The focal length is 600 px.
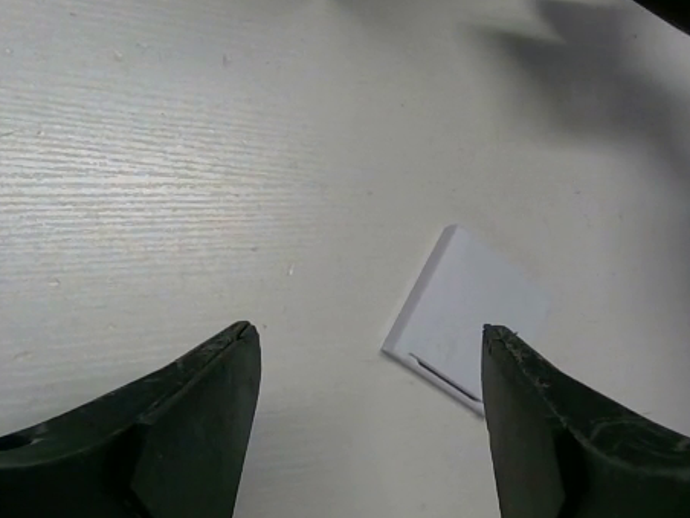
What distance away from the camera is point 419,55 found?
0.317 m

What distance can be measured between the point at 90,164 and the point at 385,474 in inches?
7.57

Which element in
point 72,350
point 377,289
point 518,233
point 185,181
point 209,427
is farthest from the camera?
point 518,233

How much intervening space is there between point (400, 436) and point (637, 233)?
210 mm

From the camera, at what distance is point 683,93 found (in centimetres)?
40.7

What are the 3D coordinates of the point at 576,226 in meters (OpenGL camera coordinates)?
(0.141, 0.020, -0.355)

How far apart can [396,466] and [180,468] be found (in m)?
0.214

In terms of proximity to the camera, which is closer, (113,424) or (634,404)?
(113,424)

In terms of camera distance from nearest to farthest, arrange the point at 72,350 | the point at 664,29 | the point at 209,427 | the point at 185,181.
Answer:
the point at 209,427
the point at 72,350
the point at 185,181
the point at 664,29

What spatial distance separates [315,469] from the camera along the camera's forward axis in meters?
0.276

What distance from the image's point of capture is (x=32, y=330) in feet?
0.771

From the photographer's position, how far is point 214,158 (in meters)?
0.269

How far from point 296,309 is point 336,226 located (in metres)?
0.044

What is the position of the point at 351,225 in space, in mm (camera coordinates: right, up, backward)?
(4, 16, -293)

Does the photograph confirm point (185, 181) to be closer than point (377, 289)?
Yes

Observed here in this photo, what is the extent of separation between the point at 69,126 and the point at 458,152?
0.188 meters

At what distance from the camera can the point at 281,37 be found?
28.6 cm

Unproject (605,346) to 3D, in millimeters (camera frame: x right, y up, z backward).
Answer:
(161, -54, -357)

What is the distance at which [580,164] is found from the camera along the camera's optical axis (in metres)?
0.360

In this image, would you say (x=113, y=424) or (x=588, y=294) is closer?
(x=113, y=424)

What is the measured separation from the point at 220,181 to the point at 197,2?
3.13 inches

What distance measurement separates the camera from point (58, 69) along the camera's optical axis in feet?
0.806

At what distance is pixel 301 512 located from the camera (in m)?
0.272
